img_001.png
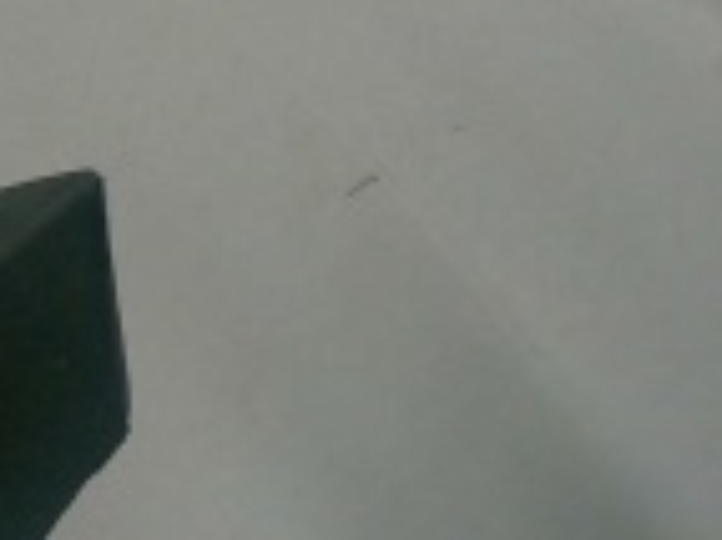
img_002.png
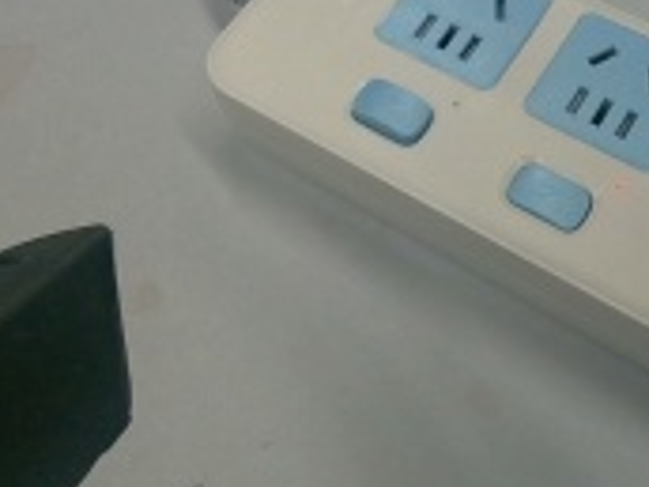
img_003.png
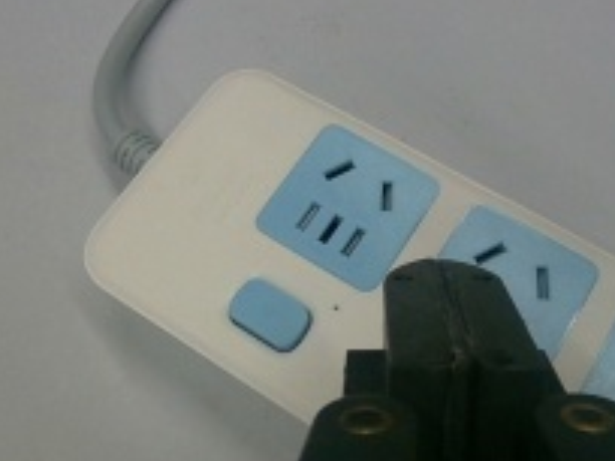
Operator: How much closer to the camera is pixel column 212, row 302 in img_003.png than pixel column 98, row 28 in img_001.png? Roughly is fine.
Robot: 60 millimetres
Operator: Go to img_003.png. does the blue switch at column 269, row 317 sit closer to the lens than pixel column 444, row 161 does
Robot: Yes
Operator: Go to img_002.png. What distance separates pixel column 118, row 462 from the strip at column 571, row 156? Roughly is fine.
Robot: 125 millimetres
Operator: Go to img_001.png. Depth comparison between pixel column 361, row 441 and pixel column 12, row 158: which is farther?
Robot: Pixel column 12, row 158
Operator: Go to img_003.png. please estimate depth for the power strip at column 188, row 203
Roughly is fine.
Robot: 165 millimetres
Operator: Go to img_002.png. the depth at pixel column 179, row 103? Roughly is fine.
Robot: 236 millimetres
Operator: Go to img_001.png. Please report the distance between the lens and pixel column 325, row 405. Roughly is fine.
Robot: 181 millimetres
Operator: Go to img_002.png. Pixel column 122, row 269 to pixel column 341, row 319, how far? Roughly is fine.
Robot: 58 millimetres
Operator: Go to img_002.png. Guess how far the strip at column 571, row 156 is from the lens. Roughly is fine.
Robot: 179 millimetres
